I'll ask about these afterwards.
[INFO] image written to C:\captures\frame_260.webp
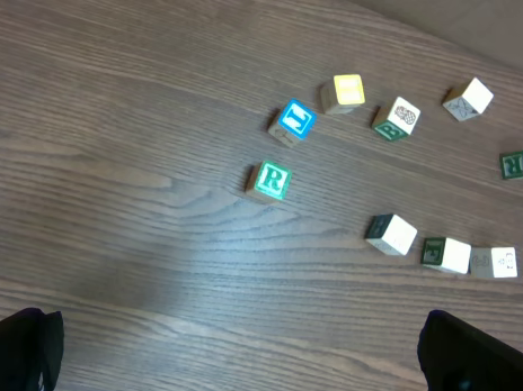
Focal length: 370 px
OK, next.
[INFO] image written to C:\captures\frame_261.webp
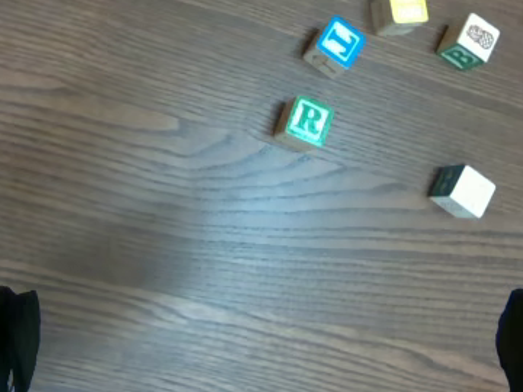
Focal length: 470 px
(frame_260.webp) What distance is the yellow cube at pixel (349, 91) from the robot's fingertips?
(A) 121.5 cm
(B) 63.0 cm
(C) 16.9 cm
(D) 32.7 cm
(D) 32.7 cm

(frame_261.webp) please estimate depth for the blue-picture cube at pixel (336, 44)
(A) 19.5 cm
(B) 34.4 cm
(B) 34.4 cm

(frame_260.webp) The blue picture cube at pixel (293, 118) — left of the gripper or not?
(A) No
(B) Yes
(A) No

